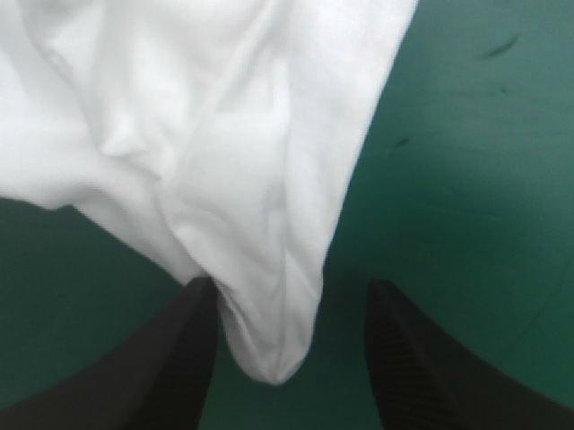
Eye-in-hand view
What's the distance to point <275, 136> from the camera position?
About 112 millimetres
Where along the depth axis is point <312, 329>, counting from the camera?
About 126 millimetres
Depth estimate for point <123, 263>, please.
About 141 millimetres
